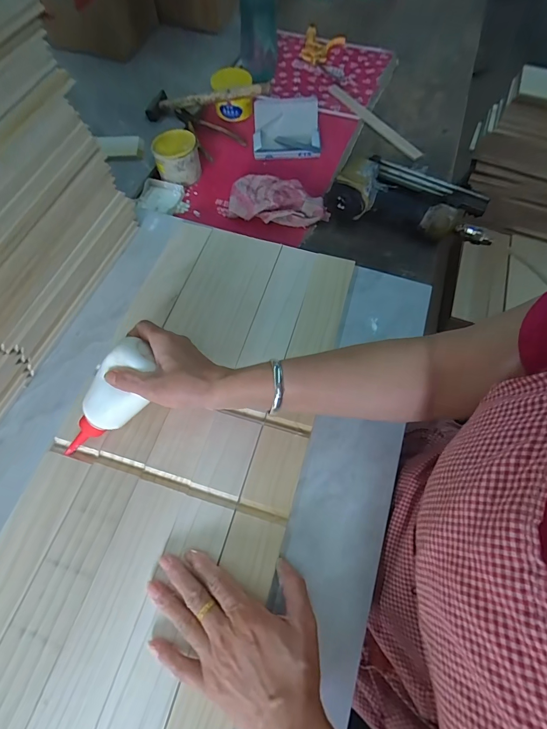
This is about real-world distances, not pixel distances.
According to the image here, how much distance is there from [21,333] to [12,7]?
0.320 m

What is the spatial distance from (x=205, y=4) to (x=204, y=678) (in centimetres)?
132.5

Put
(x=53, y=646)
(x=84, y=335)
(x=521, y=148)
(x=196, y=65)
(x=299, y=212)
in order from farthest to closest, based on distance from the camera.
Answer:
(x=196, y=65) → (x=521, y=148) → (x=299, y=212) → (x=84, y=335) → (x=53, y=646)

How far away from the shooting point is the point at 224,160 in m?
0.687

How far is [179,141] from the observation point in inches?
24.09

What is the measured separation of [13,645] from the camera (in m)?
0.329

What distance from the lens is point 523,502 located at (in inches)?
6.57

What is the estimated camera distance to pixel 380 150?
27.43 inches

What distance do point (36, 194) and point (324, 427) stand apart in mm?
435

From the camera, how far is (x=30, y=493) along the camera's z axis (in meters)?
0.391

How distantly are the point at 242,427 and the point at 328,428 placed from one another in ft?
0.341

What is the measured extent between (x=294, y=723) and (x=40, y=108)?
2.065ft

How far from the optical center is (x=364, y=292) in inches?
20.33

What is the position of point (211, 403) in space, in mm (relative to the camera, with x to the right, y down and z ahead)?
(-62, 39, 350)

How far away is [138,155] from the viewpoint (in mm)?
663

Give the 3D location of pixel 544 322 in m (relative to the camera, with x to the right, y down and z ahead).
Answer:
(0.171, -0.027, 0.222)

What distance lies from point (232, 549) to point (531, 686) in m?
0.277

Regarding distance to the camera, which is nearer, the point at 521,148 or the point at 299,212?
the point at 299,212

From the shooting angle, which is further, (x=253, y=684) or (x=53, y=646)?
(x=53, y=646)

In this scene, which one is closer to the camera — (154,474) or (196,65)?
(154,474)

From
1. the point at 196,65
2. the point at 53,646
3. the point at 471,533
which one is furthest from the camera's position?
the point at 196,65

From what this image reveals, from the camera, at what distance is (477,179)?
804 mm

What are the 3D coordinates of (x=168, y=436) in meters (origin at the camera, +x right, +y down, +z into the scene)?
(-0.123, 0.085, 0.411)
